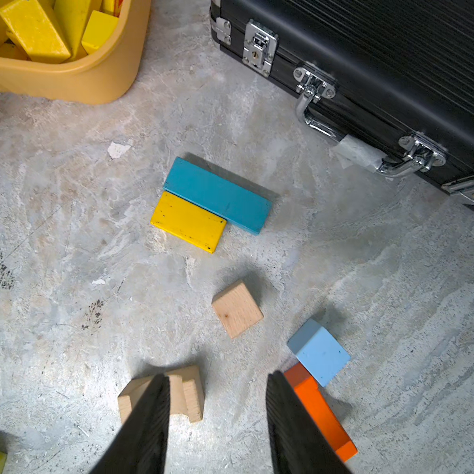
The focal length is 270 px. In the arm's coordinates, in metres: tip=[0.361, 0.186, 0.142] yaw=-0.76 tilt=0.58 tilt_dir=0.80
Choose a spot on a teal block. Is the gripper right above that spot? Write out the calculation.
Teal block: pixel (193, 183)
Going straight down, the gripper lands at: (210, 318)
Error right in the picture ≈ -0.015 m
Error up in the picture ≈ 0.106 m
Picture right, in the arm's axes = (cos(yaw), sin(yaw)) = (cos(-0.76), sin(-0.76)) = (0.725, -0.689)
Picture up, in the arm's axes = (-sin(yaw), cos(yaw)) = (0.689, 0.725)
Move = error right · picture right + error up · picture up = -0.015 · (0.725, -0.689) + 0.106 · (0.689, 0.725) = (0.062, 0.087) m
Target = tip + move = (0.361, 0.186) + (0.062, 0.087) = (0.423, 0.273) m
Distance to move = √(0.062² + 0.087²) = 0.107 m
Lined up (within 0.02 m)? 0.107 ≥ 0.02, so no
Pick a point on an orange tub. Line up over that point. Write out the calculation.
Orange tub: pixel (93, 80)
Going straight down, the gripper lands at: (210, 318)
Error right in the picture ≈ -0.092 m
Error up in the picture ≈ 0.174 m
Picture right, in the arm's axes = (cos(yaw), sin(yaw)) = (cos(-0.76), sin(-0.76)) = (0.725, -0.689)
Picture up, in the arm's axes = (-sin(yaw), cos(yaw)) = (0.689, 0.725)
Move = error right · picture right + error up · picture up = -0.092 · (0.725, -0.689) + 0.174 · (0.689, 0.725) = (0.053, 0.190) m
Target = tip + move = (0.361, 0.186) + (0.053, 0.190) = (0.414, 0.376) m
Distance to move = √(0.053² + 0.190²) = 0.197 m
Lined up before moving (within 0.02 m)? 0.197 ≥ 0.02, so no
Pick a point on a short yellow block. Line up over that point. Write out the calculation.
Short yellow block: pixel (180, 218)
Going straight down, the gripper lands at: (210, 318)
Error right in the picture ≈ -0.026 m
Error up in the picture ≈ 0.078 m
Picture right, in the arm's axes = (cos(yaw), sin(yaw)) = (cos(-0.76), sin(-0.76)) = (0.725, -0.689)
Picture up, in the arm's axes = (-sin(yaw), cos(yaw)) = (0.689, 0.725)
Move = error right · picture right + error up · picture up = -0.026 · (0.725, -0.689) + 0.078 · (0.689, 0.725) = (0.035, 0.074) m
Target = tip + move = (0.361, 0.186) + (0.035, 0.074) = (0.396, 0.260) m
Distance to move = √(0.035² + 0.074²) = 0.082 m
Lined up before moving (within 0.02 m)? 0.082 ≥ 0.02, so no
